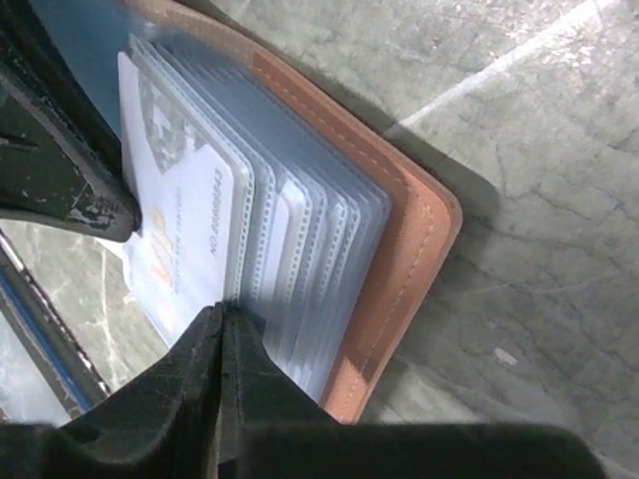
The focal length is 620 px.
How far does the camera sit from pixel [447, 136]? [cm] 11.1 cm
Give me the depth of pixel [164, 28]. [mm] 145 mm
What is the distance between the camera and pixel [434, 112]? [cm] 11.1 cm
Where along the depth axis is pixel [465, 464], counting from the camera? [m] 0.033 m
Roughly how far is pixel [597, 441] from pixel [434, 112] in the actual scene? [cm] 6.6 cm
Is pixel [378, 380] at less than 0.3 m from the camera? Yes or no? Yes
